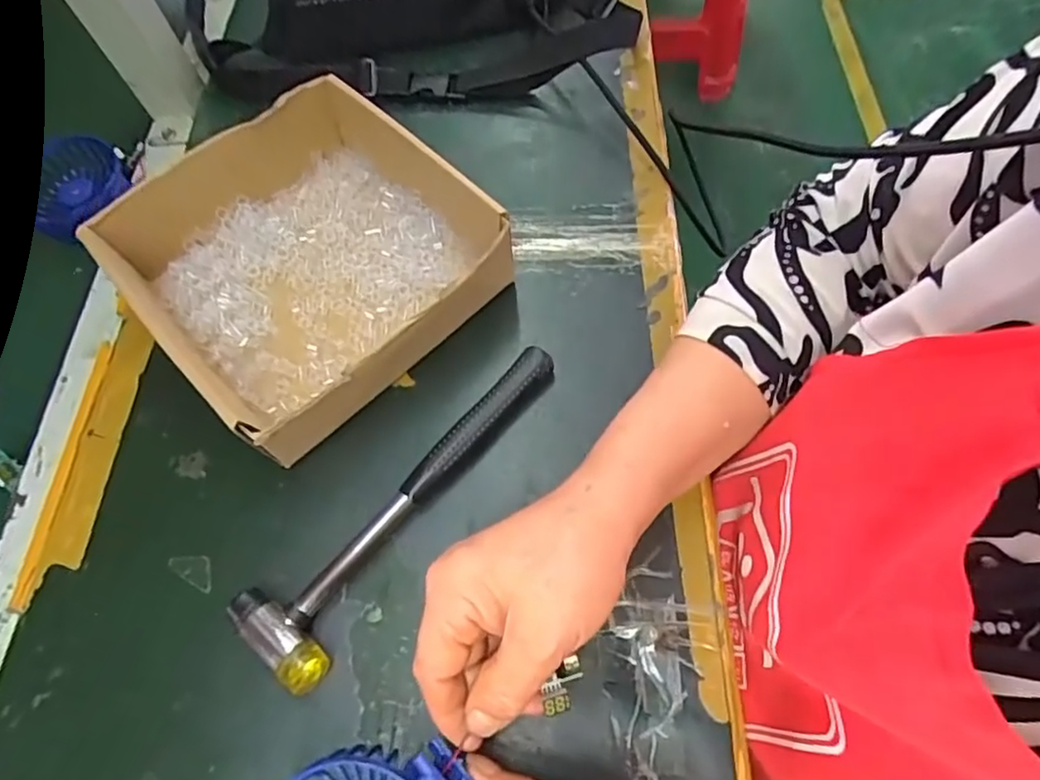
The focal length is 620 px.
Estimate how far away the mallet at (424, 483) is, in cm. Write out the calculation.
Endpoints: (241, 636), (554, 369)
Actual span ≈ 24.4 cm
Span in pixels = √((554 - 241)² + (636 - 369)²) = 411 px
Depth = focal length · actual span / span in pixels = 620 · 24.4 / 411 = 36.8 cm
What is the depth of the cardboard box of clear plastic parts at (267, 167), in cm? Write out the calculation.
Endpoints: (173, 365), (433, 150)
Actual span ≈ 22.8 cm
Span in pixels = √((433 - 173)² + (365 - 150)²) = 337 px
Depth = focal length · actual span / span in pixels = 620 · 22.8 / 337 = 41.9 cm
